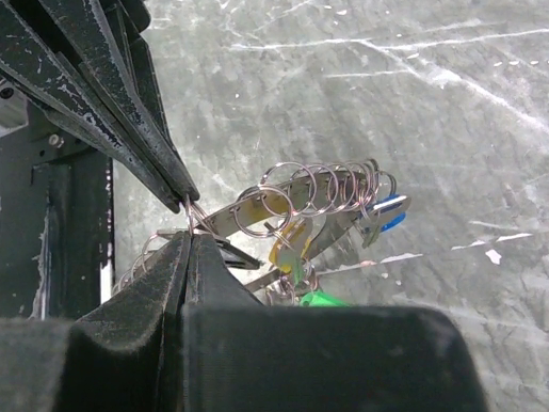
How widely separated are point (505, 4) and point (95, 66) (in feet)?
0.978

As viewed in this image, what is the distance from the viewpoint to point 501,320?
0.274 metres

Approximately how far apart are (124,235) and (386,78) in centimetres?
22.8

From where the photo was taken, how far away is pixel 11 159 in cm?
41.0

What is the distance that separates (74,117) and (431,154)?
0.236m

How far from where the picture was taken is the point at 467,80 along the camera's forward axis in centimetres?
31.7

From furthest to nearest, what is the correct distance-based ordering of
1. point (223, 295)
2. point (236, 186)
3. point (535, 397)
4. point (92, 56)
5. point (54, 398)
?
point (236, 186), point (535, 397), point (92, 56), point (223, 295), point (54, 398)

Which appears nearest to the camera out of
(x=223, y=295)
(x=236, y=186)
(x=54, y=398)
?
(x=54, y=398)

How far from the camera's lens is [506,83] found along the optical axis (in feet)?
1.017

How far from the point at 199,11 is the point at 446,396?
42.2cm

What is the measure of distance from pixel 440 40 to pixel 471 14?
2.6cm

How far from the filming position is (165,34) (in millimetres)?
406

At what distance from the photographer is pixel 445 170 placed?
305 mm

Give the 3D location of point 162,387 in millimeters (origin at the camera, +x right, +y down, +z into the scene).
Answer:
(-14, 22, 56)

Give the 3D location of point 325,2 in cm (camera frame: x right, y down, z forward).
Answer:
(3.9, -16.1, 36.6)

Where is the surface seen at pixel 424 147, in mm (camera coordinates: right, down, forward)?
(95, -38, 312)

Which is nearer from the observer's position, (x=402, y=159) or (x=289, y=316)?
(x=289, y=316)

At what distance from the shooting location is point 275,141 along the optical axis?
343 millimetres

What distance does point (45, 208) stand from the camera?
0.380 m

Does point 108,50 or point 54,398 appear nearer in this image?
point 54,398

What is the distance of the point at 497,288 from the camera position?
279 mm

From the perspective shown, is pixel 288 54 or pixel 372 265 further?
pixel 288 54

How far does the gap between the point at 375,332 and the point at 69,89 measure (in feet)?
0.421
